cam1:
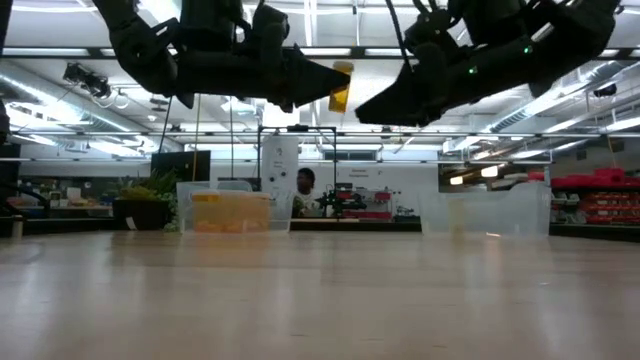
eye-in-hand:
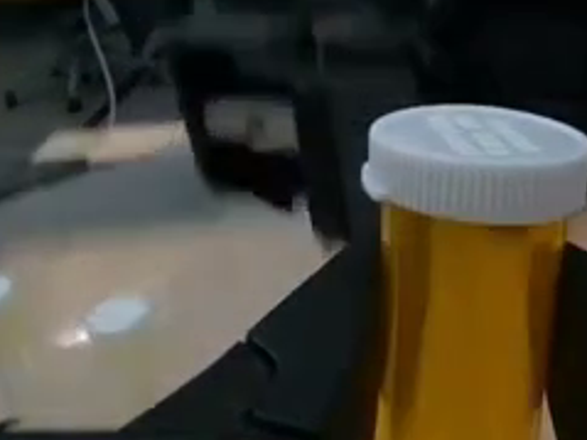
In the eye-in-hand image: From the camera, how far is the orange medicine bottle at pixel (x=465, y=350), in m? 0.093 m
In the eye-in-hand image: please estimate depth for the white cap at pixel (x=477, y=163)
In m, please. 0.085 m
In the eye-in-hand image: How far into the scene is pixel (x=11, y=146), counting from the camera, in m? 2.982 m
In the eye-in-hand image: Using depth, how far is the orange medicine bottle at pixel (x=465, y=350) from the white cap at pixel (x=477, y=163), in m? 0.023 m
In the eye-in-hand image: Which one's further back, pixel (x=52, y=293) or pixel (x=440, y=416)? Pixel (x=52, y=293)
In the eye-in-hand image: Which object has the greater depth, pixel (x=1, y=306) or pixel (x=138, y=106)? Pixel (x=138, y=106)
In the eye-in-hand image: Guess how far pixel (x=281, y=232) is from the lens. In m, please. 0.527 m
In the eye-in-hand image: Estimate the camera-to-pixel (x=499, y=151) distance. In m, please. 0.088 m
